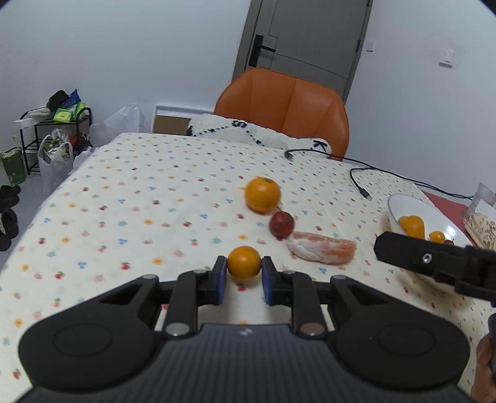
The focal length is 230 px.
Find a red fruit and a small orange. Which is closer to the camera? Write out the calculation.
Red fruit: pixel (281, 225), depth ≈ 21.3 cm
Small orange: pixel (243, 259), depth ≈ 14.5 cm
Comparison: 14.5 < 21.3
Closer: small orange
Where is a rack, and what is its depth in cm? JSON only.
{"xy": [88, 116], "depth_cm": 124.8}
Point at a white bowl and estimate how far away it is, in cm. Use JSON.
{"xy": [400, 205], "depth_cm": 29.1}
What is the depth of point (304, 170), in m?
0.382
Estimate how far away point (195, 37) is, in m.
1.164
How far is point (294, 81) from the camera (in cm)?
76.1
